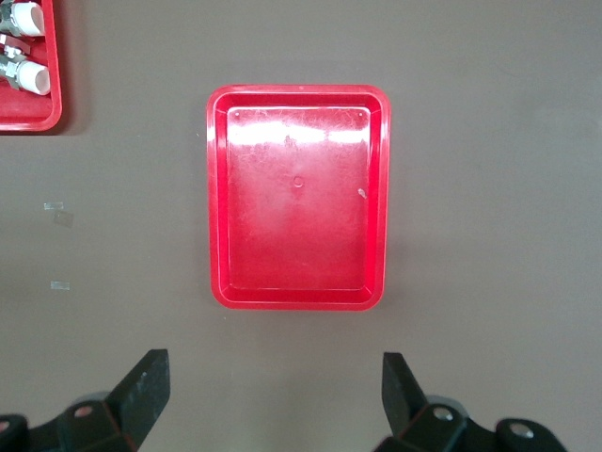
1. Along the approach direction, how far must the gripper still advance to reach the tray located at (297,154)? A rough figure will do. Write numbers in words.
Forty-one centimetres.
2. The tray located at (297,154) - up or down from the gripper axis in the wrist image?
Up.
